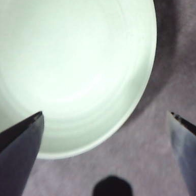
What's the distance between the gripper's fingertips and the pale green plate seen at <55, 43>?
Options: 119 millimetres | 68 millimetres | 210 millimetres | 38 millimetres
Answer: 119 millimetres
